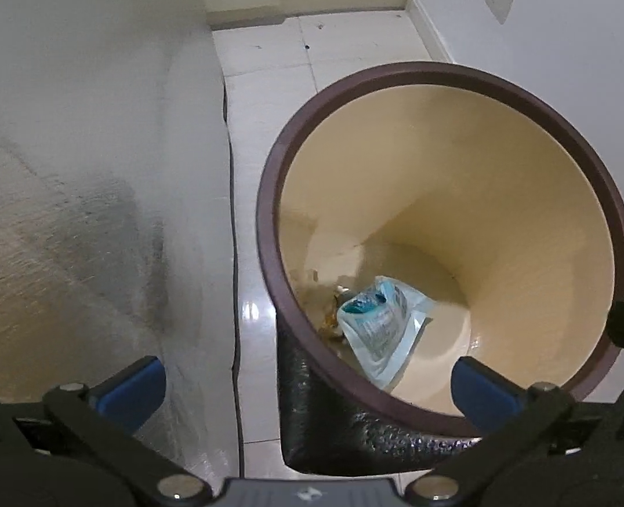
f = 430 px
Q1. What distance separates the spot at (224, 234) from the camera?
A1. 27.5 inches.

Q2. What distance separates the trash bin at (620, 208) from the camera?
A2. 9.6 inches.

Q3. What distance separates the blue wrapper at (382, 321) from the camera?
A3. 16.1 inches.

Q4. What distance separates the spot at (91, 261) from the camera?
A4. 9.6 inches.

